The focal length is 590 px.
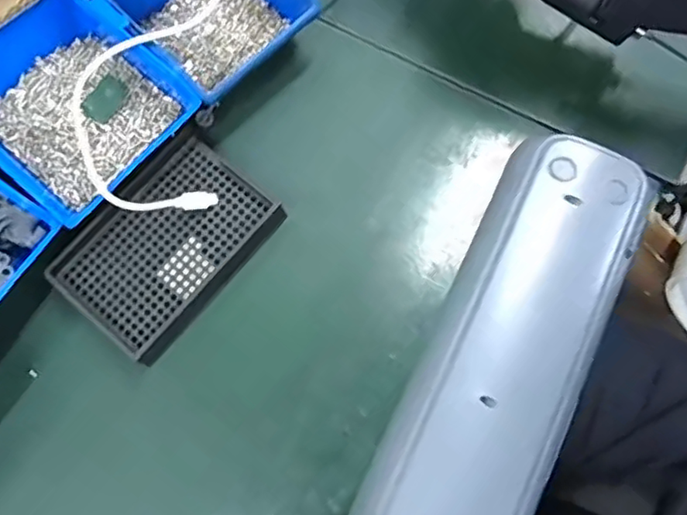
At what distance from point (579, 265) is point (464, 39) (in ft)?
0.703

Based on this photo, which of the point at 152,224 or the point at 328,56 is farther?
the point at 328,56

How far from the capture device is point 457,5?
0.448 metres

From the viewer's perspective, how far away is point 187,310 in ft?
1.273

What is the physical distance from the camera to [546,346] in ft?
0.987

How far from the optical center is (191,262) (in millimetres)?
393

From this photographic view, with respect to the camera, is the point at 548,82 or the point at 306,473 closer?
the point at 306,473

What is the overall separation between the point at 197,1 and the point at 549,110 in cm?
27.6

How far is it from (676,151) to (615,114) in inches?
2.01

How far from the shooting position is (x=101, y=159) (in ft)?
1.333

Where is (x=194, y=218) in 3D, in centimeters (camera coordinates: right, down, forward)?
(-10.0, -2.6, 40.0)

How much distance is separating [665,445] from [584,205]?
0.859 feet

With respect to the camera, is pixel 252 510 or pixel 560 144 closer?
pixel 560 144

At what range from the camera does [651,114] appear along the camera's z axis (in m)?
0.423

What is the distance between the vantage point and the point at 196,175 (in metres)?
0.409

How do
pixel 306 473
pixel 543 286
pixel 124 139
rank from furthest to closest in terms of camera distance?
1. pixel 124 139
2. pixel 306 473
3. pixel 543 286

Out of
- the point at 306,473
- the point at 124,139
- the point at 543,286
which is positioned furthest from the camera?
the point at 124,139

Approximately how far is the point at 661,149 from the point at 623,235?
0.145 m

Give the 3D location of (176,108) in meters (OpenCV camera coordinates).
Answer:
(-0.115, -0.103, 0.410)

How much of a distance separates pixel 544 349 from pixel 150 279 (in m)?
0.250

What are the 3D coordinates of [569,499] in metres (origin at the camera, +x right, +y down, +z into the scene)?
(0.170, 0.181, 0.437)

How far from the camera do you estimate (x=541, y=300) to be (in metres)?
0.306

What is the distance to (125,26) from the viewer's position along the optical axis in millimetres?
380
